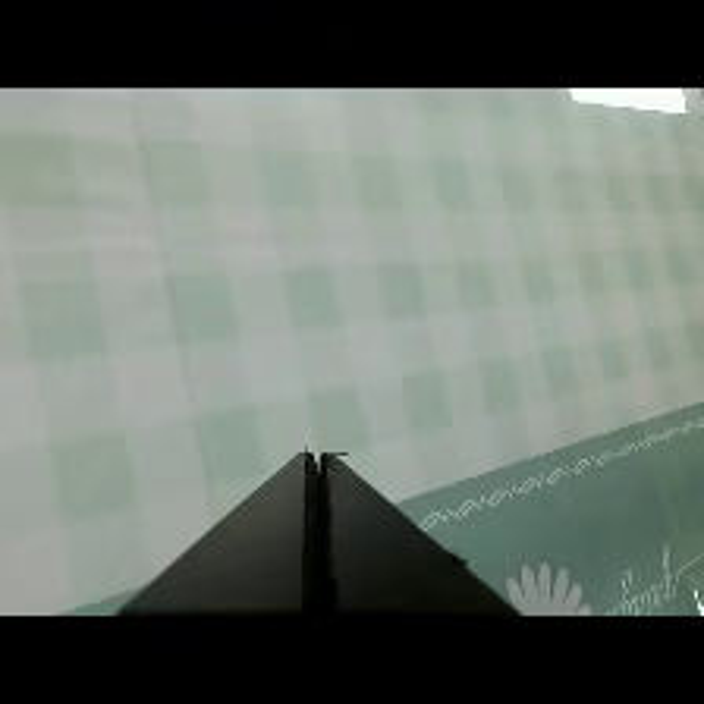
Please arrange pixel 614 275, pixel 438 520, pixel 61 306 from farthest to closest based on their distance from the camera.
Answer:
pixel 614 275
pixel 438 520
pixel 61 306

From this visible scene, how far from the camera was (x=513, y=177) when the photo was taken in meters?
0.603

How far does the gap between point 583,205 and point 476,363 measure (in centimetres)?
21.4

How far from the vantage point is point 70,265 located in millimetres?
374

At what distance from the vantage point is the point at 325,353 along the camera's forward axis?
458 millimetres

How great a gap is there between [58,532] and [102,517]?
22mm

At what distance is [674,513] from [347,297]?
14.89 inches

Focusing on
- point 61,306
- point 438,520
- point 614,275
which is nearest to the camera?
point 61,306

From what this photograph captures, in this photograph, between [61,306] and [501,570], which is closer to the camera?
[61,306]

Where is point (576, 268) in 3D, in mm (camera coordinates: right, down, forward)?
(208, -80, 632)

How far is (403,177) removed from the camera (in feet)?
1.731

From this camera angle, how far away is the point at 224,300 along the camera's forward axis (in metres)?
0.423

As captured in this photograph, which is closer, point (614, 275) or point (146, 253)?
point (146, 253)

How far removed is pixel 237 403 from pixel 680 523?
44.5cm

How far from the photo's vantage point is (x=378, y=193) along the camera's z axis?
510mm

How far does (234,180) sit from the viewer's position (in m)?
0.442

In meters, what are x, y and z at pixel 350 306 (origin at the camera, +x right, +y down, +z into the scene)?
(0.014, -0.037, 0.477)

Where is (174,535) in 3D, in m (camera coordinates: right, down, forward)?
(-0.077, 0.087, 0.381)

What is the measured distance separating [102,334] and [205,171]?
4.65 inches

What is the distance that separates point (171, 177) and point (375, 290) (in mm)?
150

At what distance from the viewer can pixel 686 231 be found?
759mm

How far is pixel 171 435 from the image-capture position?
0.389 metres

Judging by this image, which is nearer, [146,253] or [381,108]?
[146,253]
